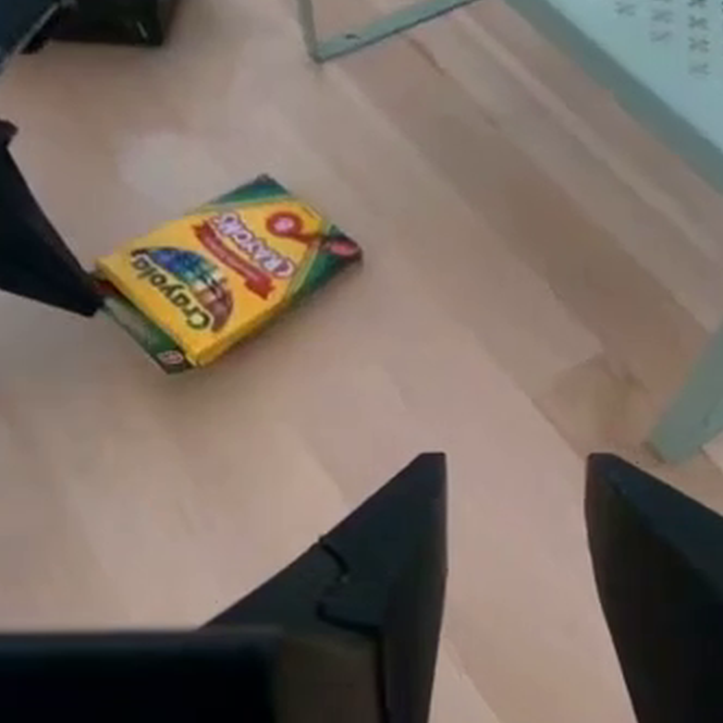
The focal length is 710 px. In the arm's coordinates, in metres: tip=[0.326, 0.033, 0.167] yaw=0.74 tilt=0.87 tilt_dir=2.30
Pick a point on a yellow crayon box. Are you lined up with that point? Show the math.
Yellow crayon box: at (227, 266)
Going straight down, the gripper lands at: (476, 649)
Offset right in the image ≈ -0.115 m
Offset up in the image ≈ 0.162 m
Image right, in the arm's axes = (cos(yaw), sin(yaw)) = (cos(0.74), sin(0.74)) = (0.738, 0.674)
Image up, in the arm's axes = (-sin(yaw), cos(yaw)) = (-0.674, 0.738)
Move = offset right × image right + offset up × image up = -0.115 × (0.738, 0.674) + 0.162 × (-0.674, 0.738) = (-0.194, 0.042) m
New position = tip + move = (0.326, 0.033) + (-0.194, 0.042) = (0.132, 0.075) m
Distance to move = √((-0.194)² + 0.042²) = 0.198 m
Lined up (within 0.02 m)? 0.198 ≥ 0.02, so no
